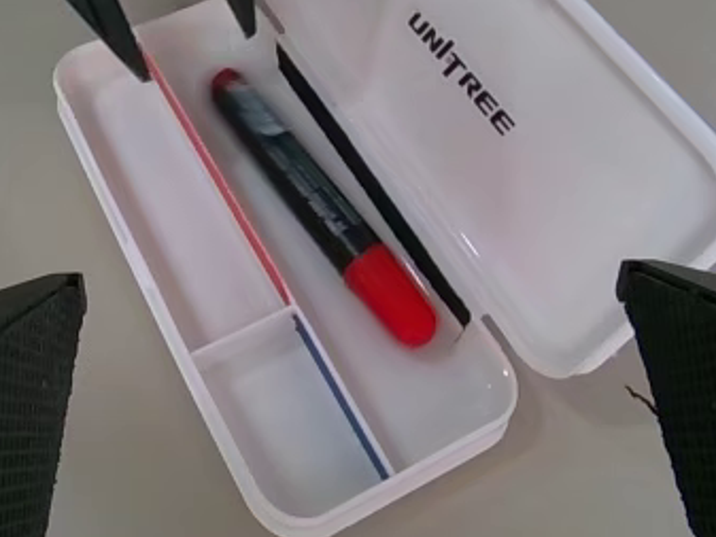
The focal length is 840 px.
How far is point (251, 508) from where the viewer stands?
24.9cm

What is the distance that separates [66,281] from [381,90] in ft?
0.75

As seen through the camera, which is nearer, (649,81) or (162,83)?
(649,81)

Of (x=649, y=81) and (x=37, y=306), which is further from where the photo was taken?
(x=649, y=81)

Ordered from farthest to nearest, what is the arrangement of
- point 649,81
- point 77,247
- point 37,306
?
point 77,247 > point 649,81 > point 37,306

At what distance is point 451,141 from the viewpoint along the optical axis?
292 mm

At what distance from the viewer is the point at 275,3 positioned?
0.34 meters

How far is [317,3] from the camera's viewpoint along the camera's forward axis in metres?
0.32

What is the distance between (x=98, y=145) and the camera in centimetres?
31.3

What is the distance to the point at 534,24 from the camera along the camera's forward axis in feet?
0.83

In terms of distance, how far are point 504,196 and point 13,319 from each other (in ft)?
0.72

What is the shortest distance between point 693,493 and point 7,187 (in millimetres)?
276

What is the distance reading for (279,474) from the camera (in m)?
0.26

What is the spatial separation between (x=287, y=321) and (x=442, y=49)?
105 millimetres

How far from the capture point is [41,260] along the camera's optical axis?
291mm

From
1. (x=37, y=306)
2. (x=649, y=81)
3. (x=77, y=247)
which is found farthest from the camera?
(x=77, y=247)

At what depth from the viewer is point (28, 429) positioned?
0.08m

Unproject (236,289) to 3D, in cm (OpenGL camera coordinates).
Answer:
(-4.1, -0.7, -28.1)

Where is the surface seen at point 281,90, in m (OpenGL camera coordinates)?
(-0.030, 0.070, -0.325)

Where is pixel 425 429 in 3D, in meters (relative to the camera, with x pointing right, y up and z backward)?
(0.020, -0.048, -0.259)

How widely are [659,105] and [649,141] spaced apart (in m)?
0.01

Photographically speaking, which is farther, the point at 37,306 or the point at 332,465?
the point at 332,465

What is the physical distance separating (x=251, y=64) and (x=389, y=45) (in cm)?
6.0
